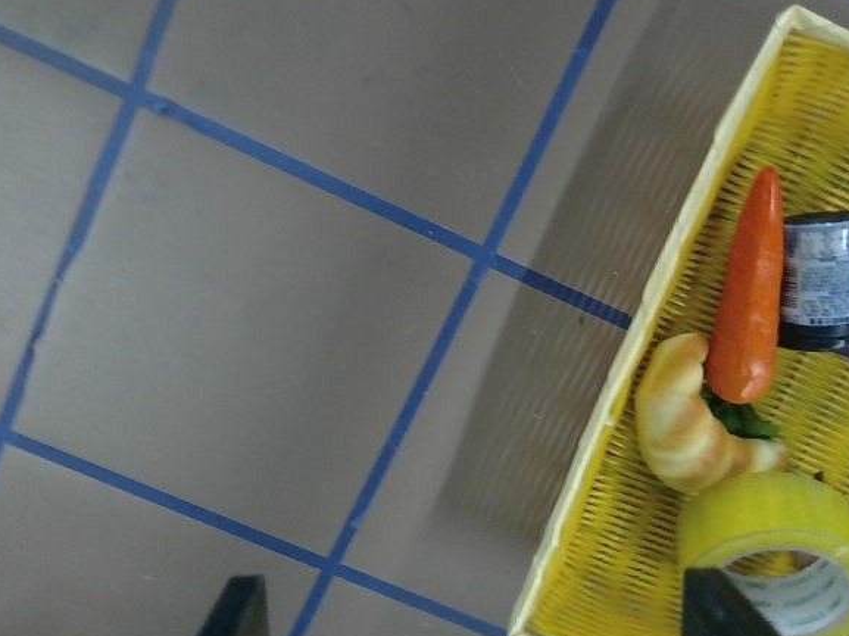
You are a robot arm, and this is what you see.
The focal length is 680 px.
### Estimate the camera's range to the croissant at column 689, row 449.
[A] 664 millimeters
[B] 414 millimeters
B

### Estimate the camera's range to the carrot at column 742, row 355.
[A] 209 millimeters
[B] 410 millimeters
B

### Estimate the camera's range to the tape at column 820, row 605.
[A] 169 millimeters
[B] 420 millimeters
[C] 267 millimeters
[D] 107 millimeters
B

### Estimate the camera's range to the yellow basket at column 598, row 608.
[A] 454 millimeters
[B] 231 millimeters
A

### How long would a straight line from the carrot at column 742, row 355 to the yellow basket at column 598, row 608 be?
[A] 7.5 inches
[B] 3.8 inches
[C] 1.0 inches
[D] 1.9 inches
A

